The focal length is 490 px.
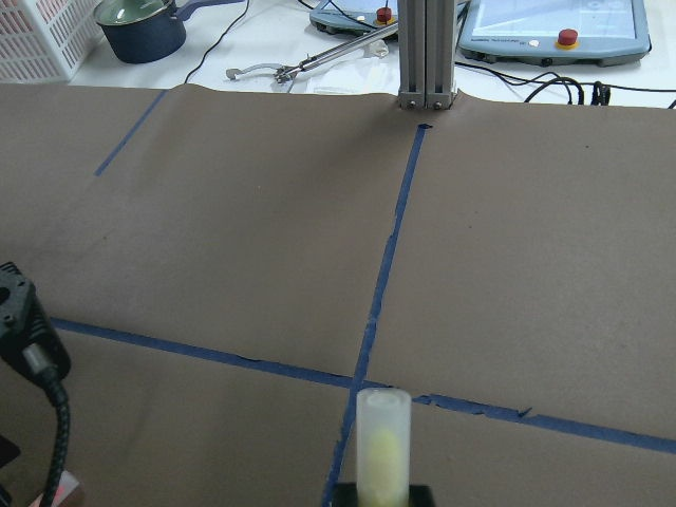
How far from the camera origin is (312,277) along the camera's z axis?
18.76 inches

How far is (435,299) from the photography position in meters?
0.44

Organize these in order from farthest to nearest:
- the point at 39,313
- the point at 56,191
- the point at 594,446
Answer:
1. the point at 56,191
2. the point at 594,446
3. the point at 39,313

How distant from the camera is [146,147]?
651mm

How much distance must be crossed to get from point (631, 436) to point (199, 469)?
318mm

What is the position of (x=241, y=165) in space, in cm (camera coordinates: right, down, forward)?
(-12.0, -10.6, 60.0)

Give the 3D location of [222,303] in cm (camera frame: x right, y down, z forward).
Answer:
(-11.3, 5.0, 47.1)

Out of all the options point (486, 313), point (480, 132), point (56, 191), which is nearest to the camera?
point (486, 313)

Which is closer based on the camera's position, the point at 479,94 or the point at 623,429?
the point at 623,429

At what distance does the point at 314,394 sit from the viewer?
39.9 centimetres

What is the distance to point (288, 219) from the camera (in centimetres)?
53.0

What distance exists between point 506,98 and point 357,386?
573mm

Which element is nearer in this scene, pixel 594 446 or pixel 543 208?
pixel 594 446

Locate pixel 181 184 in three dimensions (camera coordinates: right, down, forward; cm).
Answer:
(-19.2, -8.2, 59.2)

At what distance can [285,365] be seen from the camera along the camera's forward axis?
419 mm

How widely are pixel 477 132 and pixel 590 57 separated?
0.35 m

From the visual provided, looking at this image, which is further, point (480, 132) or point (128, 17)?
point (128, 17)

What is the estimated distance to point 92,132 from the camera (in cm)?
69.2

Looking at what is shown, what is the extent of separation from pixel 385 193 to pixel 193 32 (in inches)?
30.85

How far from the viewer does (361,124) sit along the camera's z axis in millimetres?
619

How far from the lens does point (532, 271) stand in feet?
1.46

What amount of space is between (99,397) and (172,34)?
2.736 ft

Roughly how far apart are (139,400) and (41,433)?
84mm
